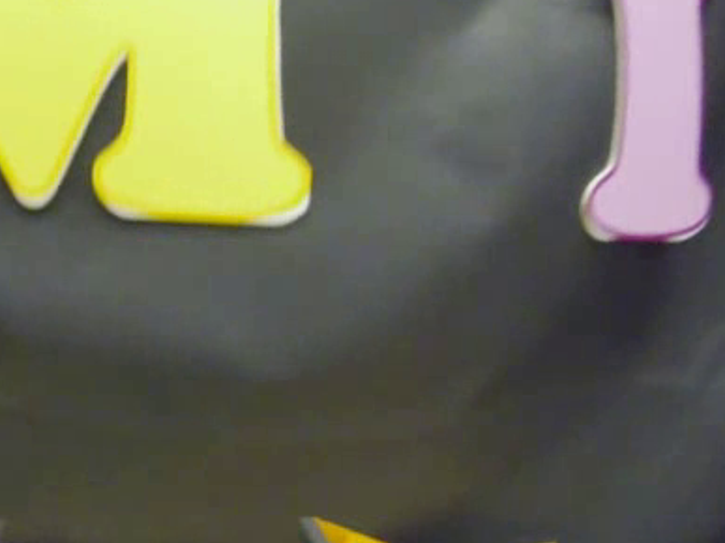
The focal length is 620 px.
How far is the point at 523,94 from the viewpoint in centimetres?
42.2

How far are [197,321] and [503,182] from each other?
0.815ft

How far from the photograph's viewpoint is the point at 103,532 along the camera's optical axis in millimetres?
439

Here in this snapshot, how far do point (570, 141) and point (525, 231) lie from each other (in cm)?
8.6

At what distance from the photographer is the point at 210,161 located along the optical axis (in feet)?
1.262

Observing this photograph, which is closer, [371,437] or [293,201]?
[293,201]

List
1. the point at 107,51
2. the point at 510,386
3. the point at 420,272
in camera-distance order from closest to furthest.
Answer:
the point at 107,51, the point at 420,272, the point at 510,386

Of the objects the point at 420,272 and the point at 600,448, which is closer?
the point at 420,272

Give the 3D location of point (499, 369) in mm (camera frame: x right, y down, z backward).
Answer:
(114, 86, -473)

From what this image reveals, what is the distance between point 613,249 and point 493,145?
0.469ft

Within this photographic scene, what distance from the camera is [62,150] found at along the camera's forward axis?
36.0 cm

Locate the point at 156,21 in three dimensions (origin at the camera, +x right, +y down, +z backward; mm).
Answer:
(-127, -195, -358)

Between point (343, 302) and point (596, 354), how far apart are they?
0.237 meters

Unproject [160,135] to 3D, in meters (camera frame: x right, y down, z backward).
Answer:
(-0.130, -0.104, -0.373)

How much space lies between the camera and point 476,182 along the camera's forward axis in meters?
0.427

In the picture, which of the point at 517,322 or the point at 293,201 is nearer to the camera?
the point at 293,201

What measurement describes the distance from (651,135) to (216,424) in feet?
1.424

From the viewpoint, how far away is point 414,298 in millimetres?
437

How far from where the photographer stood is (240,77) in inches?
14.91

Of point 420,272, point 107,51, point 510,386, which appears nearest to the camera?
point 107,51

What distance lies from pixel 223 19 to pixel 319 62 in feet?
0.239

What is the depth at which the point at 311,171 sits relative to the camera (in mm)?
402

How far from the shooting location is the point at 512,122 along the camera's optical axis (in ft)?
1.391
